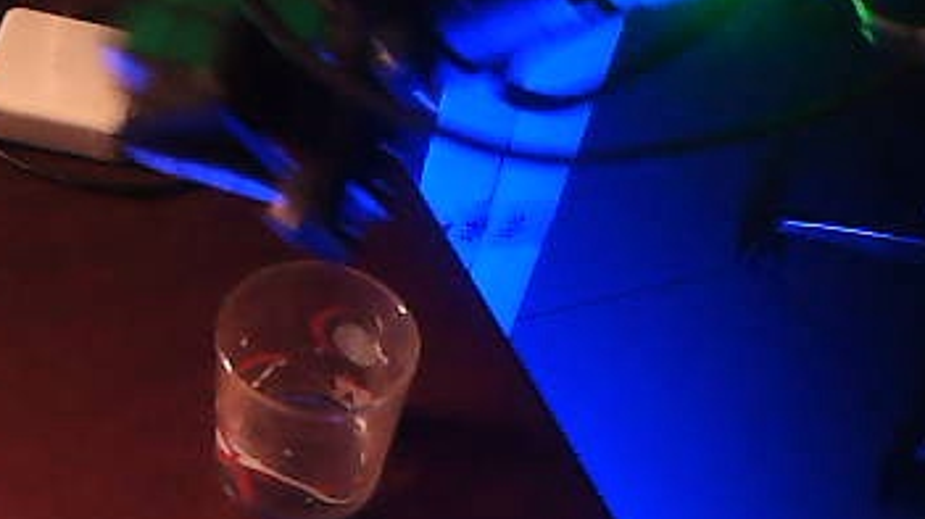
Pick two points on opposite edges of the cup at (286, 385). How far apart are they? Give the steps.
Physical size ≈ 7.6 cm
Endpoints: (217, 362), (397, 422)
Size in pixels = √((397 − 217)² + (422 − 362)²) = 190 px
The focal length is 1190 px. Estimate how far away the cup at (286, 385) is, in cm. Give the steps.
Distance from the camera = focal length × physical size ÷ size in pixels = 1190 × 7.6 ÷ 190 = 47.6 cm
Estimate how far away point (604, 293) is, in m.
1.75
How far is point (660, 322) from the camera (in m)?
1.74
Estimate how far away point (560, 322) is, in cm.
170.2
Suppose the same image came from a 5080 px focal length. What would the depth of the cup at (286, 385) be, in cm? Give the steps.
Distance from the camera = focal length × physical size ÷ size in pixels = 5080 × 7.6 ÷ 190 = 203.2 cm
